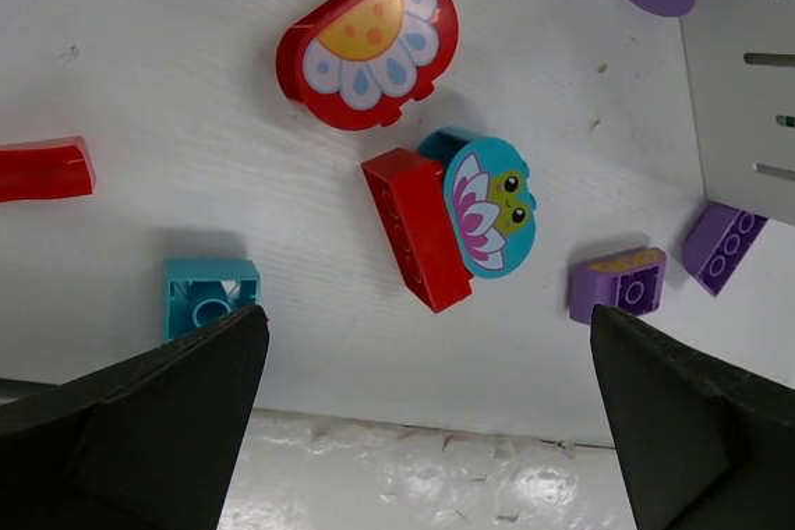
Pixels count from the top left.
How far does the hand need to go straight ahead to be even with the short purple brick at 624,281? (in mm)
99
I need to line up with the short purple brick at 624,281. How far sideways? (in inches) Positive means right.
4
